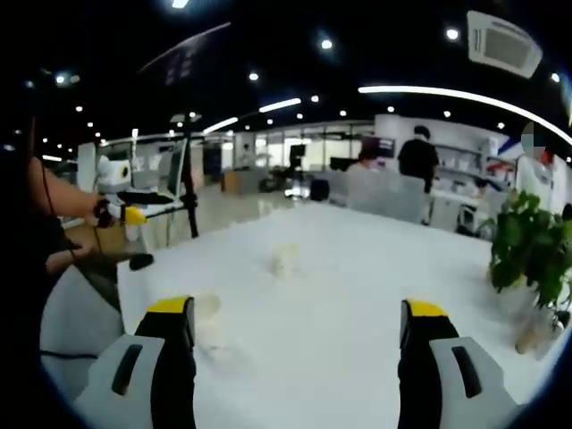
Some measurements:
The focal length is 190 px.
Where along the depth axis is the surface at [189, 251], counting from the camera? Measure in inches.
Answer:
23.0 inches
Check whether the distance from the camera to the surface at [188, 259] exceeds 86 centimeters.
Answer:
no
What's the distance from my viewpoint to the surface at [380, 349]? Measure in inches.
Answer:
9.7 inches
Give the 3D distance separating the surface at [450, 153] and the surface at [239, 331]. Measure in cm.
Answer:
517.4 centimeters
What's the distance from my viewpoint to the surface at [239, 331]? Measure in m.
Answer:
0.296 meters
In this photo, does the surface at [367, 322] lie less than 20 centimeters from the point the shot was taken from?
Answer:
no
